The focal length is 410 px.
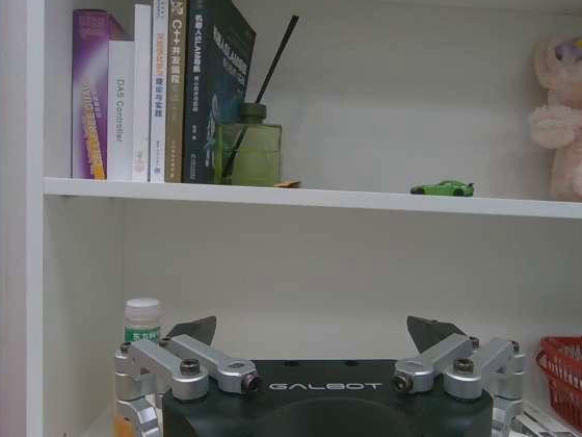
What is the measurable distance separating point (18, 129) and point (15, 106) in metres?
0.038

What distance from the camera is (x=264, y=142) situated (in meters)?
0.558

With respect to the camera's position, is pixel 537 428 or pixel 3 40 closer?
pixel 537 428

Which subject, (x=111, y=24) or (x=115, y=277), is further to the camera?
(x=115, y=277)

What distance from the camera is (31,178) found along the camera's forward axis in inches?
17.18

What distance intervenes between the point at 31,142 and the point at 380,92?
51.3 cm

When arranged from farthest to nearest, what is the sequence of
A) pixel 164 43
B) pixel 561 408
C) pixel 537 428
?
pixel 561 408 > pixel 537 428 > pixel 164 43

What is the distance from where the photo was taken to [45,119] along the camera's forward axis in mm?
440

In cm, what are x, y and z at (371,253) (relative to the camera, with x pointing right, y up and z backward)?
(13.8, -6.0, -70.1)

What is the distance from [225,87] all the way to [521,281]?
1.950 feet

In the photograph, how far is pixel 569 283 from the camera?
71.8cm

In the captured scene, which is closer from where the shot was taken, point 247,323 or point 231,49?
point 231,49

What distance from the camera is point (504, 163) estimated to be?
2.307 feet

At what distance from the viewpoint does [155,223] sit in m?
0.683

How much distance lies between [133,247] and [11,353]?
28.6 centimetres

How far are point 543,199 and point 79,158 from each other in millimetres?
725

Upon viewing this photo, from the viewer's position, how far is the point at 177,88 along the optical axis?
0.492 meters

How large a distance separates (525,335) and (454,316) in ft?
0.442

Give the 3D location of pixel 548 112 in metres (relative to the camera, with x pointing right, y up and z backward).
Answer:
(0.374, 0.153, -0.595)

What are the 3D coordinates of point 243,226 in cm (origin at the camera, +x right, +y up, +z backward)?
(-8.0, -1.3, -69.0)

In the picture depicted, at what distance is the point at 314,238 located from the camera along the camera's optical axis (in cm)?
69.6

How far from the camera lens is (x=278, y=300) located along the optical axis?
27.48 inches

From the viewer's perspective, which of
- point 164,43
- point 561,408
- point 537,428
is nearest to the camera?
point 164,43
